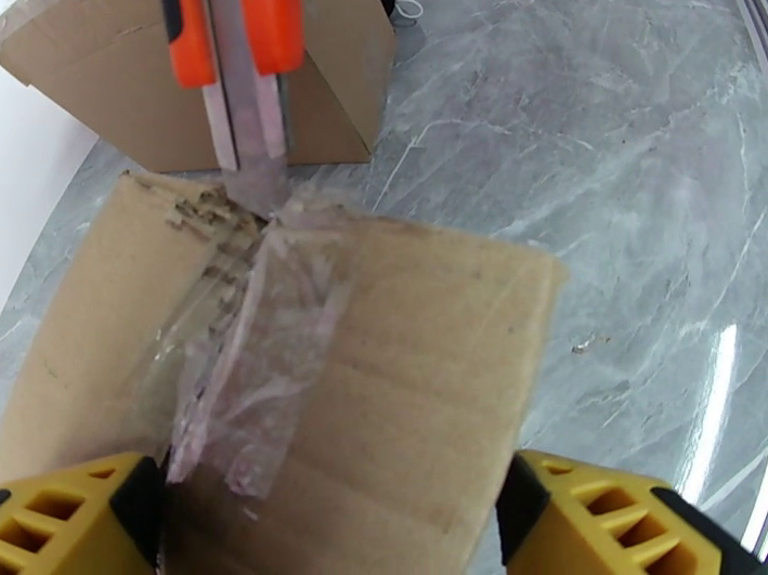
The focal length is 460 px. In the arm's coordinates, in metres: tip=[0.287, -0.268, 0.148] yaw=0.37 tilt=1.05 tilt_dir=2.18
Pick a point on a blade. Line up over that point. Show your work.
Blade: pixel (257, 151)
Going straight down, the gripper lands at: (343, 479)
Offset right in the image ≈ -0.007 m
Offset up in the image ≈ 0.067 m
Image right, in the arm's axes = (cos(yaw), sin(yaw)) = (cos(0.37), sin(0.37)) = (0.932, 0.362)
Image up, in the arm's axes = (-sin(yaw), cos(yaw)) = (-0.362, 0.932)
Move = offset right * image right + offset up * image up = -0.007 * (0.932, 0.362) + 0.067 * (-0.362, 0.932) = (-0.031, 0.060) m
Target = tip + move = (0.287, -0.268) + (-0.031, 0.060) = (0.256, -0.208) m
Length of the move = sqrt((-0.031)^2 + 0.060^2) = 0.068 m
Lined up before moving (within 0.02 m)? 0.068 >= 0.02, so no
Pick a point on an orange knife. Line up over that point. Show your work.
Orange knife: pixel (235, 2)
Going straight down, the gripper lands at: (343, 479)
Offset right in the image ≈ 0.001 m
Offset up in the image ≈ 0.085 m
Image right, in the arm's axes = (cos(yaw), sin(yaw)) = (cos(0.37), sin(0.37)) = (0.932, 0.362)
Image up, in the arm's axes = (-sin(yaw), cos(yaw)) = (-0.362, 0.932)
Move = offset right * image right + offset up * image up = 0.001 * (0.932, 0.362) + 0.085 * (-0.362, 0.932) = (-0.030, 0.080) m
Target = tip + move = (0.287, -0.268) + (-0.030, 0.080) = (0.257, -0.188) m
Length of the move = sqrt((-0.030)^2 + 0.080^2) = 0.085 m
Lined up before moving (within 0.02 m)? 0.085 >= 0.02, so no
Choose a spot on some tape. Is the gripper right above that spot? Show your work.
Tape: pixel (257, 351)
Going straight down, the gripper lands at: (343, 479)
Offset right in the image ≈ -0.011 m
Offset up in the image ≈ 0.026 m
Image right, in the arm's axes = (cos(yaw), sin(yaw)) = (cos(0.37), sin(0.37)) = (0.932, 0.362)
Image up, in the arm's axes = (-sin(yaw), cos(yaw)) = (-0.362, 0.932)
Move = offset right * image right + offset up * image up = -0.011 * (0.932, 0.362) + 0.026 * (-0.362, 0.932) = (-0.020, 0.020) m
Target = tip + move = (0.287, -0.268) + (-0.020, 0.020) = (0.267, -0.248) m
Length of the move = sqrt((-0.020)^2 + 0.020^2) = 0.028 m
Lined up (within 0.02 m)? 0.028 >= 0.02, so no
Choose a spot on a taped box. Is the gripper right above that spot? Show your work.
Taped box: pixel (366, 351)
Going straight down, the gripper lands at: (343, 479)
Offset right in the image ≈ 0.011 m
Offset up in the image ≈ 0.025 m
Image right, in the arm's axes = (cos(yaw), sin(yaw)) = (cos(0.37), sin(0.37)) = (0.932, 0.362)
Image up, in the arm's axes = (-sin(yaw), cos(yaw)) = (-0.362, 0.932)
Move = offset right * image right + offset up * image up = 0.011 * (0.932, 0.362) + 0.025 * (-0.362, 0.932) = (0.001, 0.027) m
Target = tip + move = (0.287, -0.268) + (0.001, 0.027) = (0.288, -0.241) m
Length of the move = sqrt(0.001^2 + 0.027^2) = 0.027 m
Lined up (within 0.02 m)? 0.027 >= 0.02, so no
